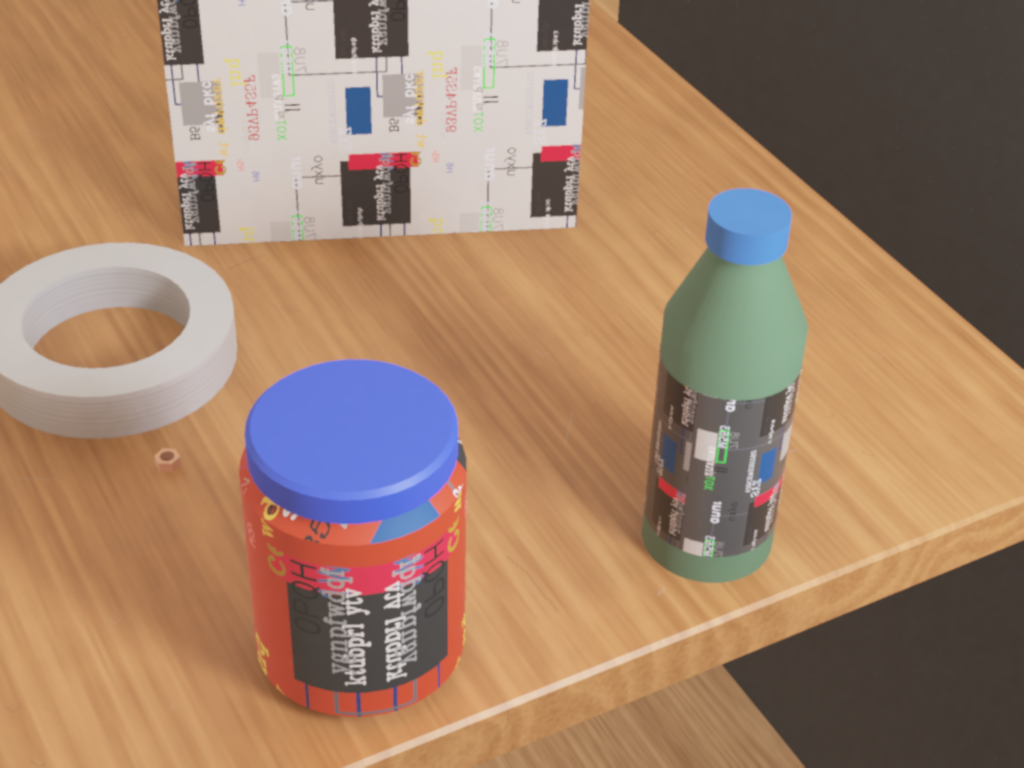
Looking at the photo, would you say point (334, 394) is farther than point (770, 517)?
No

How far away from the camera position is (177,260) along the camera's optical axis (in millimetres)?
845

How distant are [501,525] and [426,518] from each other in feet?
0.457

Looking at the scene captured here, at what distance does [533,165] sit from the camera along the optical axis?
2.912ft

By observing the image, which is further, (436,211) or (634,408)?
(436,211)

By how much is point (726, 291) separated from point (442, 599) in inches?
5.97

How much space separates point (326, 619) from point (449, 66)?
1.061 ft

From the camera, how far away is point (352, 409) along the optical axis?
62.5cm

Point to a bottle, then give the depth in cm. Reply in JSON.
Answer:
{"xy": [725, 396], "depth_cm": 66.1}

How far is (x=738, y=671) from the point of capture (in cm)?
160.3

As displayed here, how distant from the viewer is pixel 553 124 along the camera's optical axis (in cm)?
87.4

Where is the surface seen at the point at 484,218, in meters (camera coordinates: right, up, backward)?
(-0.014, 0.084, -0.905)

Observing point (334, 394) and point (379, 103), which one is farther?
point (379, 103)

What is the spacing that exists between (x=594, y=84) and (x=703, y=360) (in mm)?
408

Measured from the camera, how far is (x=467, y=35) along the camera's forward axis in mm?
837

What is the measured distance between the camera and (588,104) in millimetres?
1010

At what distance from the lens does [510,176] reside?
890mm

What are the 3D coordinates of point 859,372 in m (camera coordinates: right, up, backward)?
(0.162, 0.005, -0.831)

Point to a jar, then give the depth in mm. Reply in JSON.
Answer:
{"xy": [355, 536], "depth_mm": 602}
